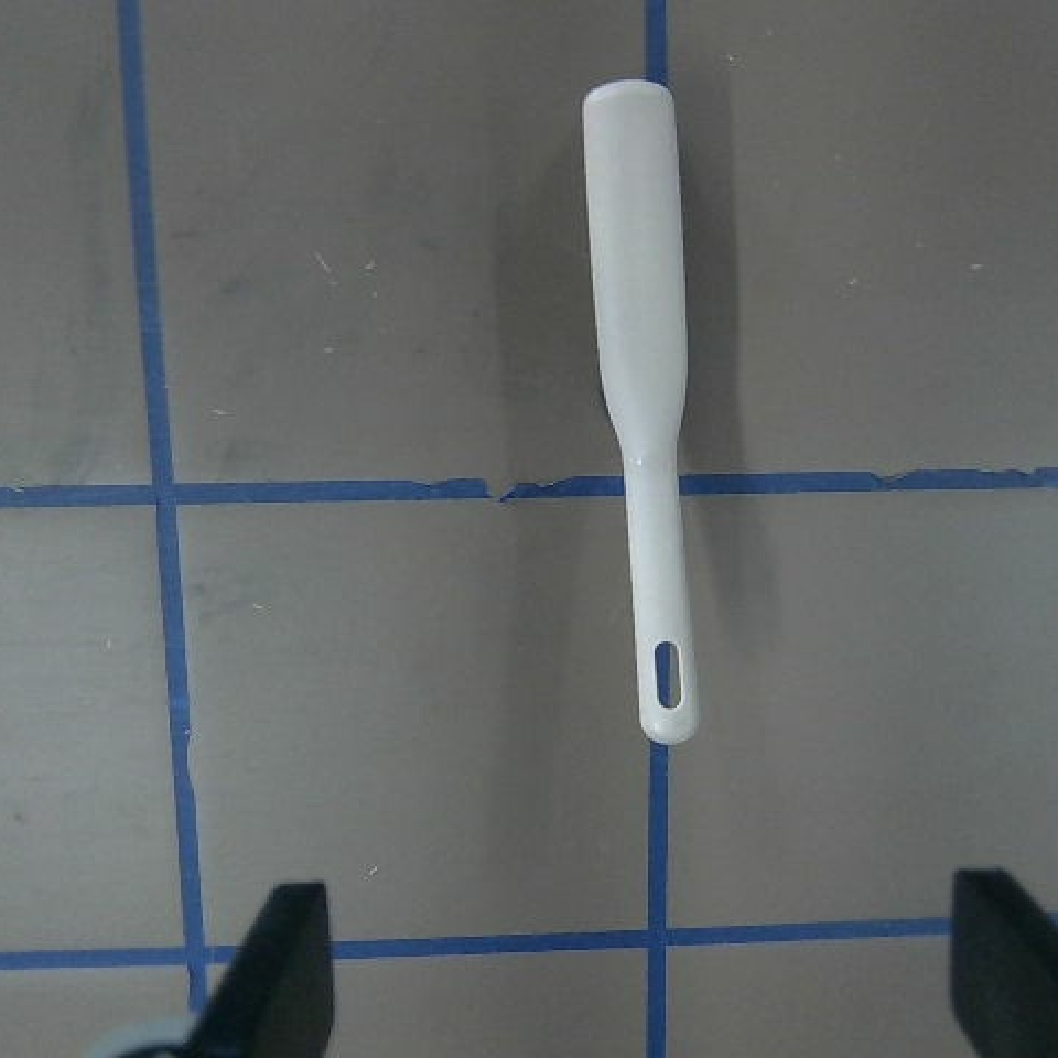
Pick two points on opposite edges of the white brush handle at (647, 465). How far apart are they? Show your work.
Actual size ≈ 27.1 cm
Edges: (627, 81), (663, 742)
Size in pixels = √((663 − 627)² + (742 − 81)²) = 662 px
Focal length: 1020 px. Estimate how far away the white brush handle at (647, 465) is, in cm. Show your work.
Depth = focal length × actual size / size in pixels = 1020 × 27.1 / 662 = 41.8 cm
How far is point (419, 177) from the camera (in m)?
0.47
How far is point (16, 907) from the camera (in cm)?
51.4
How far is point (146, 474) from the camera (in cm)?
48.4
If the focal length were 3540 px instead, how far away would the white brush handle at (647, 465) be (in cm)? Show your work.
Depth = focal length × actual size / size in pixels = 3540 × 27.1 / 662 = 144.9 cm
